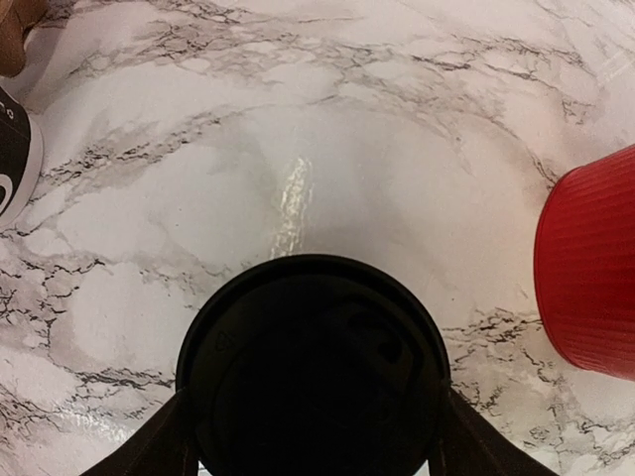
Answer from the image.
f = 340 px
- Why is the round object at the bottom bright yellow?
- It's black, not yellow.
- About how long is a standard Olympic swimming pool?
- An Olympic swimming pool is 50 meters long.
- distance camera the surface at (138, 203)
- 13 cm
- Which is the far one, the surface at (89, 336) or the point at pixel (590, 268)?
- The surface at (89, 336)
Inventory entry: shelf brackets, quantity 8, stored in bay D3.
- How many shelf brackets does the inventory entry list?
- The entry lists 8 shelf brackets.
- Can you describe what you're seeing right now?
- I see a round black object close up at the bottom, with a marbled white surface behind it, a red object at the right edge and part of a black and white object at the left edge.
- I'd like the distance from the camera to the surface at (556, 71).
- 14 cm
- The surface at (86, 34) is how far from the camera?
- 14 cm
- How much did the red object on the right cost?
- I can't tell its price from the picture.
